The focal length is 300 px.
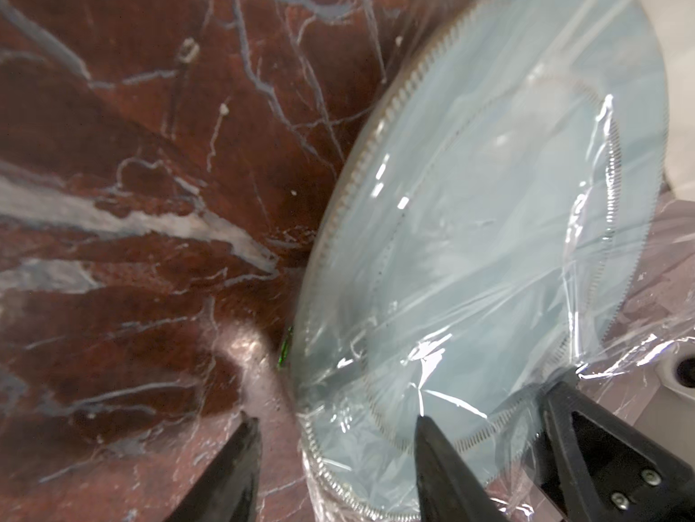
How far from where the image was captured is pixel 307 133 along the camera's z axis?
0.088 meters

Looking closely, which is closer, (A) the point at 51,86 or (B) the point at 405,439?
(A) the point at 51,86

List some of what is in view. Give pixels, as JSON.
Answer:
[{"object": "plate", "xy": [491, 217]}, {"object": "plastic wrap", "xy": [431, 357]}]

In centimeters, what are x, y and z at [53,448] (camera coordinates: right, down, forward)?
(-7.9, 4.7, 7.8)

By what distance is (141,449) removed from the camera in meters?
0.090

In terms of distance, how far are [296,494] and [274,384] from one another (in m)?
0.059

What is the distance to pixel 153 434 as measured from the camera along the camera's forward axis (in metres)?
0.091

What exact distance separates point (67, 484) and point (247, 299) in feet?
0.225

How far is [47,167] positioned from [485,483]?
24.6 centimetres

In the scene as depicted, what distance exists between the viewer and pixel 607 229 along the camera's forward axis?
15.8 cm

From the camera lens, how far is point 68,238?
0.221 feet

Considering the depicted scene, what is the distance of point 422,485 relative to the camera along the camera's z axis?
0.285ft

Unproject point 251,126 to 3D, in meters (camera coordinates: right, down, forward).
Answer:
(-0.026, -0.034, 0.080)

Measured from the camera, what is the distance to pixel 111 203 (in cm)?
6.9

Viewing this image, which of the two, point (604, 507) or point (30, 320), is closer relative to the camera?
point (30, 320)

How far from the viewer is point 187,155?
7.5 cm
